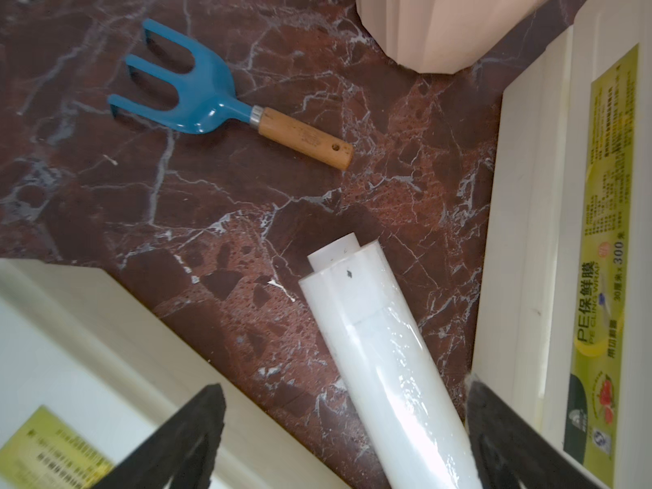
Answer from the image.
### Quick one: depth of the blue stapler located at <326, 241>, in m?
not in the image

### Point to a loose roll.
<390, 359>

### Which is farther out, the point at <88, 290> or the blue hand rake located at <208, 105>?
blue hand rake located at <208, 105>

